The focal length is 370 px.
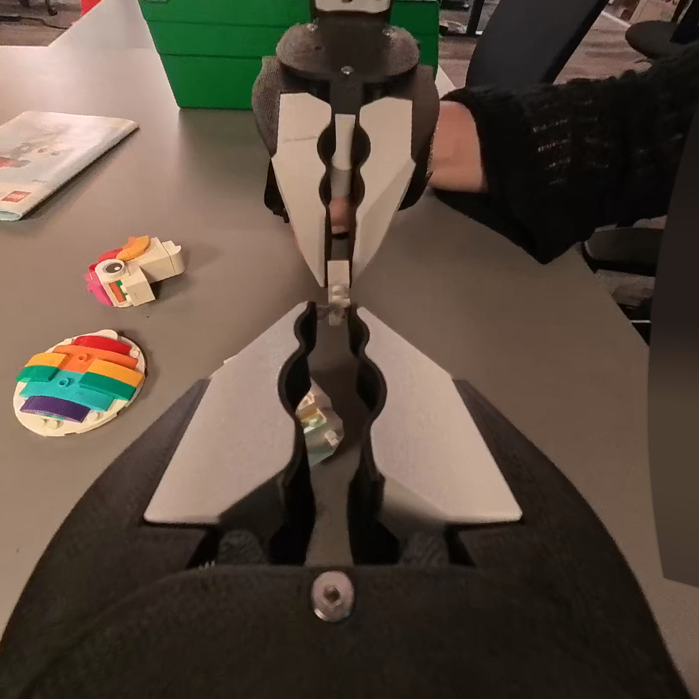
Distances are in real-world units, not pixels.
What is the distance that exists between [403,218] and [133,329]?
0.722 feet

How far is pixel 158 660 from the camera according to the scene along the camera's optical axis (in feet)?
0.143

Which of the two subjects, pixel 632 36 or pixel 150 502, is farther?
pixel 632 36

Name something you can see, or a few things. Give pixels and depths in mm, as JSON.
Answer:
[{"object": "green bin", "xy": [231, 30], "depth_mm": 341}, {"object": "grey table", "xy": [491, 336], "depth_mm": 238}, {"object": "rainbow lego disc", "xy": [80, 383], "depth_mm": 180}, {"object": "booklet", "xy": [10, 166], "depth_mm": 304}, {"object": "small white lego assembly", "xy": [337, 291], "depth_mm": 142}]

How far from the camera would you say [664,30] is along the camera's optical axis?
207.3 cm

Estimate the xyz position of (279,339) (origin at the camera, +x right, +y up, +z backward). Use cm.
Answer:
(-2.1, 0.3, -11.0)

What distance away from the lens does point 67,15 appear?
2.991 m

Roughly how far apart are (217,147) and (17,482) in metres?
0.327

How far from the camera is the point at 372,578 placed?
52 millimetres

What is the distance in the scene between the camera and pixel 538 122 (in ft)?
0.884

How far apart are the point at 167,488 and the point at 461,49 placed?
4.213 metres

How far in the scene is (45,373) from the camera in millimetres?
183

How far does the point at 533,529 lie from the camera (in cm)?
6.4

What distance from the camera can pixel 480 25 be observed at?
3.670 m

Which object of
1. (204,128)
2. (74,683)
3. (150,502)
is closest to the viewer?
(74,683)

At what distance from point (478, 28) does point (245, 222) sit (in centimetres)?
471.9

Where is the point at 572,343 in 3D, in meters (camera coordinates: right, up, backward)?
(0.142, 0.004, -0.239)

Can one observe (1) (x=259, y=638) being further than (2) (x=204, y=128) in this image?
No
